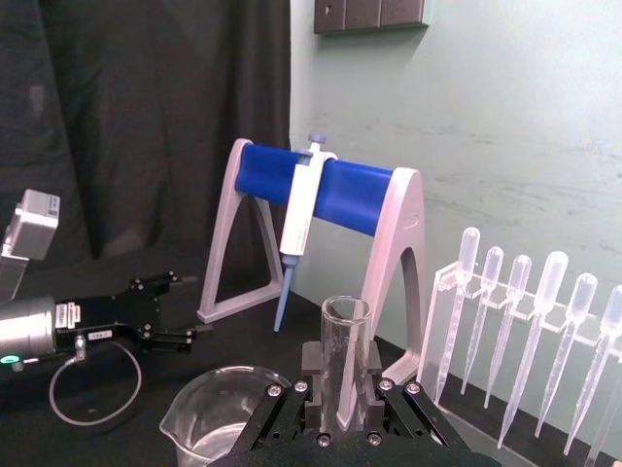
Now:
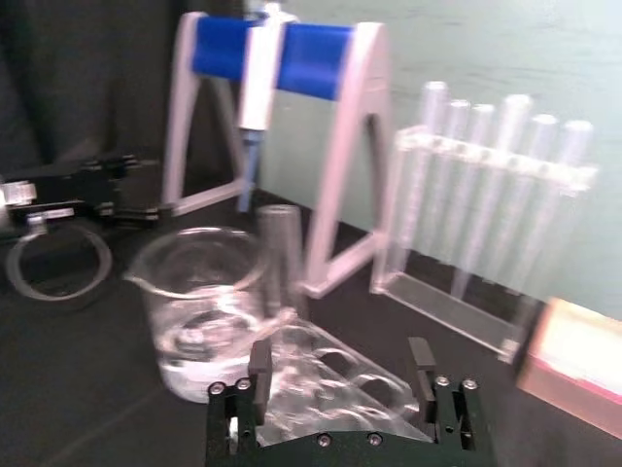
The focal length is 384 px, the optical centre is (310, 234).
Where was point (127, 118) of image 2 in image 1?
[173, 215]
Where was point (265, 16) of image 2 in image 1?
[309, 155]
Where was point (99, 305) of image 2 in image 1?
[127, 426]
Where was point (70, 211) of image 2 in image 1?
[111, 333]
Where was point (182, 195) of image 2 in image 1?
[218, 300]
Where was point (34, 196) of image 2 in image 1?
[78, 319]
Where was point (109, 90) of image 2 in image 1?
[159, 191]
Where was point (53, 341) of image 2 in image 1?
out of view
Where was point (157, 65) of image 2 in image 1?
[205, 169]
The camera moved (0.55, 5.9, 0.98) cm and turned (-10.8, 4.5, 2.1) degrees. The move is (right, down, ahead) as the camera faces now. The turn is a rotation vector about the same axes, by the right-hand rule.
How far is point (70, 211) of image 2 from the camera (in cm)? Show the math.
Same point in image 1: (111, 333)
Lens distortion: small
With the camera's turn undone = (111, 333) rotated by (10.8, -4.5, -2.1) degrees = (81, 269)
Disparity in y = 269 - 211 = 58 px
Pixels from centre = 269 - 234 = 35 px
Depth = (focal length * move down - pixels from centre * move ahead) / disparity = (384 * 5.9 - 35 * 0.98) / 58 = (2265.6 - 34.3) / 58 = 2231.3 / 58 = 38.5 cm
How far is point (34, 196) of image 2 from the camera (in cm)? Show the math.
Same point in image 1: (78, 319)
Lens distortion: small
With the camera's turn undone = (78, 319) rotated by (10.8, -4.5, -2.1) degrees = (44, 257)
Disparity in y = 257 - 196 = 61 px
Pixels from centre = 257 - 234 = 23 px
Depth = (focal length * move down - pixels from centre * move ahead) / disparity = (384 * 5.9 - 23 * 0.98) / 61 = (2265.6 - 22.54) / 61 = 2243.06 / 61 = 36.8 cm
